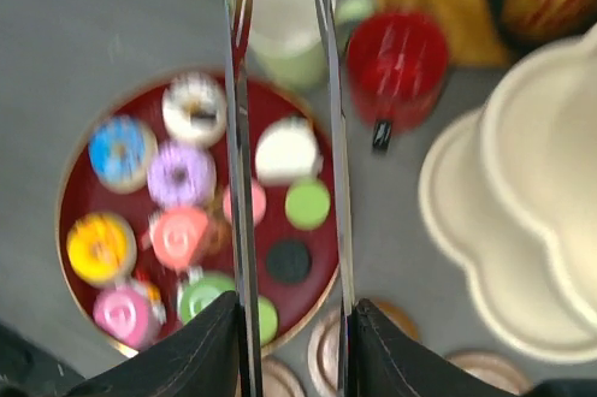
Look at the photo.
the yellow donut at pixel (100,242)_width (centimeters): 7
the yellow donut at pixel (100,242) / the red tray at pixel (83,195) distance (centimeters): 7
